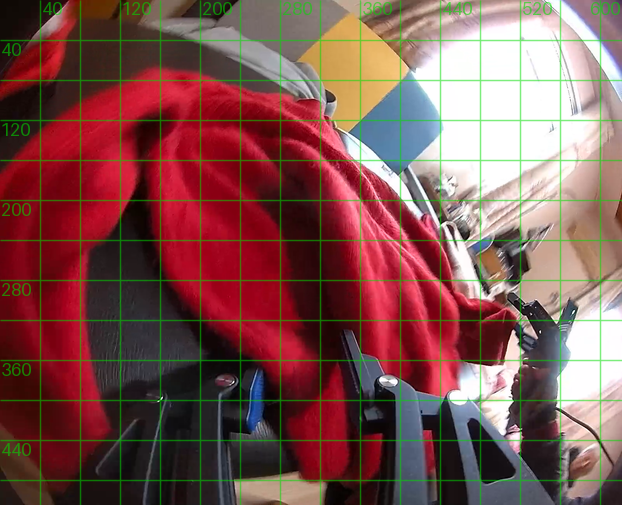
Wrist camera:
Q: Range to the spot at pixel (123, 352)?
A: 7.4 centimetres
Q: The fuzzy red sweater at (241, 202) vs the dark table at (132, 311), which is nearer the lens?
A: the dark table
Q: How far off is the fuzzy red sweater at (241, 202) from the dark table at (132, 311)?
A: 7.7 centimetres
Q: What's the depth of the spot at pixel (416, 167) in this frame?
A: 139.5 centimetres
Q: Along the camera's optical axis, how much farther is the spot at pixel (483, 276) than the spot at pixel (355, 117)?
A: 75.6 centimetres
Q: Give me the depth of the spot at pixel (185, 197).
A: 10.5 centimetres
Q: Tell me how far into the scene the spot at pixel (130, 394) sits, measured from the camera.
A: 6.7 centimetres
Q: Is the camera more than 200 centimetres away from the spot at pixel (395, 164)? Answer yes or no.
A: no
